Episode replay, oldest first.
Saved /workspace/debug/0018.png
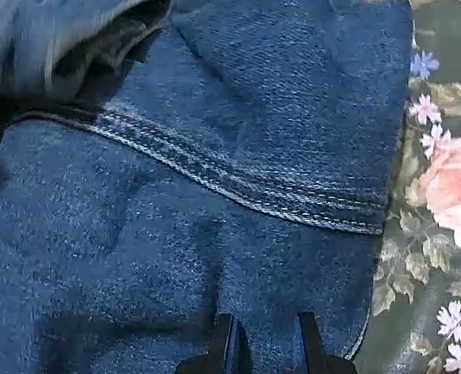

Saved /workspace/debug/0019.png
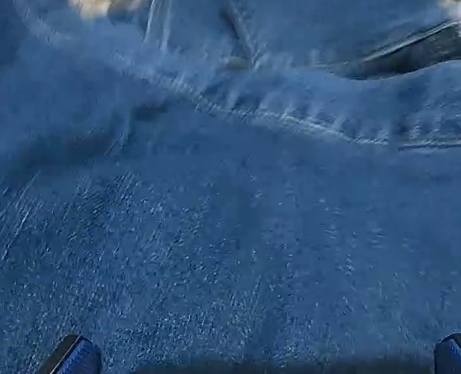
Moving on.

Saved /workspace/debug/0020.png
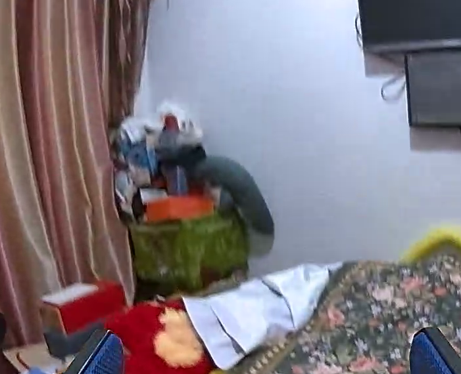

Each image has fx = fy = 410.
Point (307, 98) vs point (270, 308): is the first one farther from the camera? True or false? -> true
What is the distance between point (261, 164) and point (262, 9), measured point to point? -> 0.798 meters
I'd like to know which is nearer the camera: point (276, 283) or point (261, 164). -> point (276, 283)
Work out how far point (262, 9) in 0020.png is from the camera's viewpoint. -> 1.887 meters
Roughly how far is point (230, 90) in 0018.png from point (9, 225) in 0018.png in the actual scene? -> 0.092 meters
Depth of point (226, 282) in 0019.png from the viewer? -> 0.127 meters
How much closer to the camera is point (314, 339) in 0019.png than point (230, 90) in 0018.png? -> 0.026 meters
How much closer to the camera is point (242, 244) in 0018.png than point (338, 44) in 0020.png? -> 1.556 meters
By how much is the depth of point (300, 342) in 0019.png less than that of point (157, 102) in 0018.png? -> 0.028 meters
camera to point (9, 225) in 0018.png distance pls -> 0.128 meters
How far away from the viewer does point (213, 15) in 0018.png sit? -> 0.145 meters
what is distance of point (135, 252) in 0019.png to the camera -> 0.133 meters
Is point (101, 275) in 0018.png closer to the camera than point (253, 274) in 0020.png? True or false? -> true
